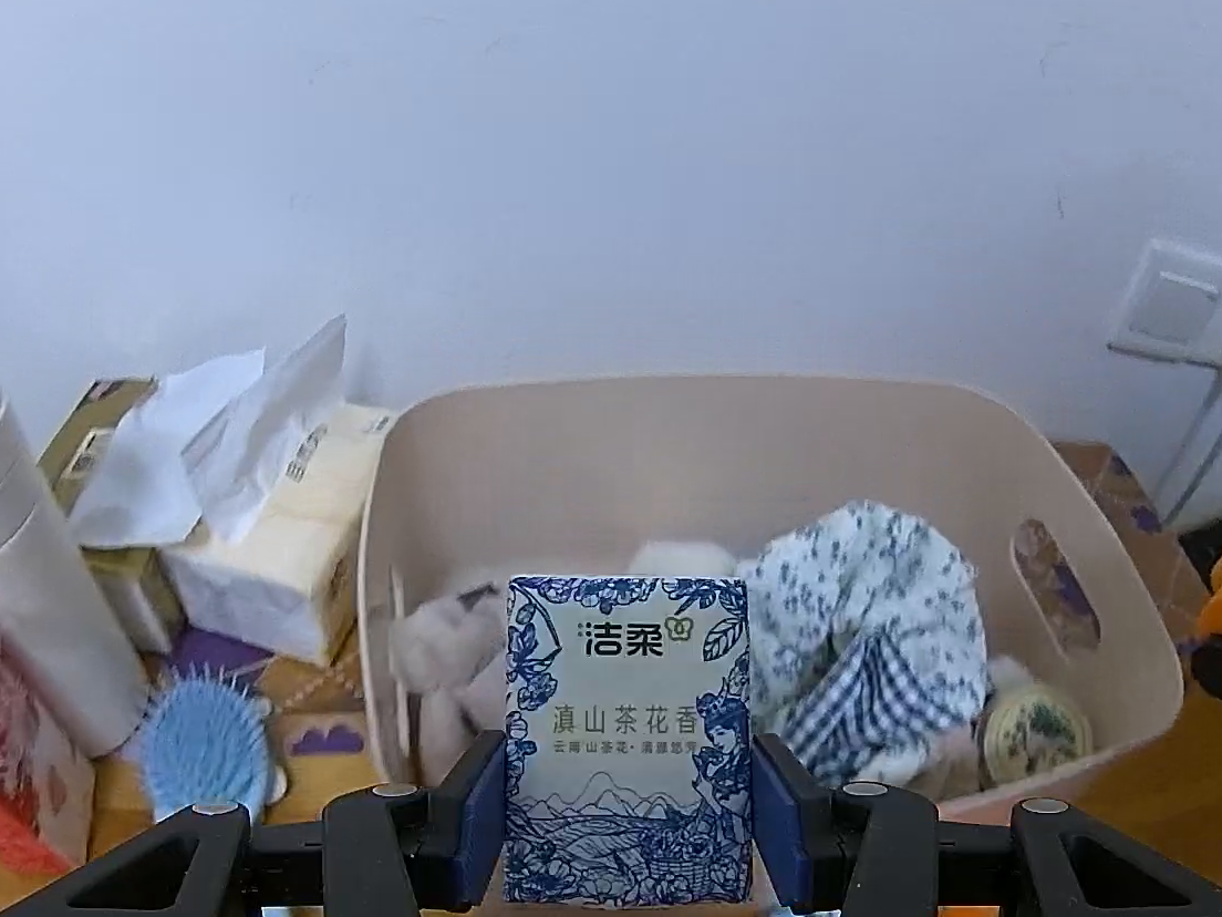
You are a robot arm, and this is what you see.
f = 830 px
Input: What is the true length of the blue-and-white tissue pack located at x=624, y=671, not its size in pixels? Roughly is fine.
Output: 58mm.
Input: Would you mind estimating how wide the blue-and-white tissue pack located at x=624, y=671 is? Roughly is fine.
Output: 41mm.
